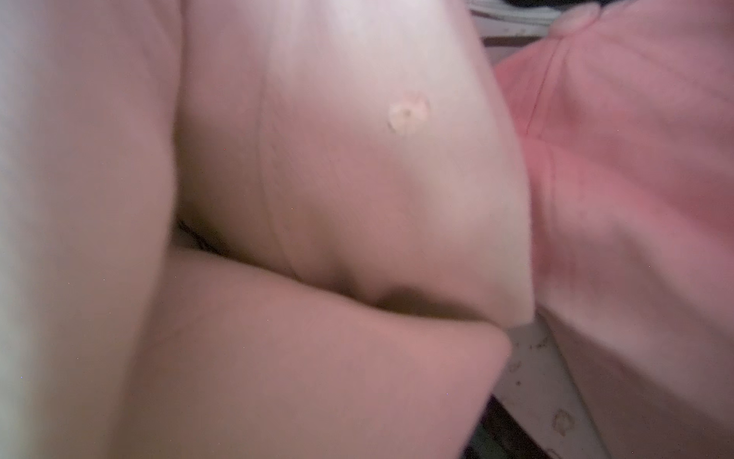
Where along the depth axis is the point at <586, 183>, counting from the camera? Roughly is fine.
68 mm
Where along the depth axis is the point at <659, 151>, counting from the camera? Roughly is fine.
67 mm
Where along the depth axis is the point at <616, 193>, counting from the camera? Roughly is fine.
65 mm
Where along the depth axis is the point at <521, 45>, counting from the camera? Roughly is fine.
123 mm
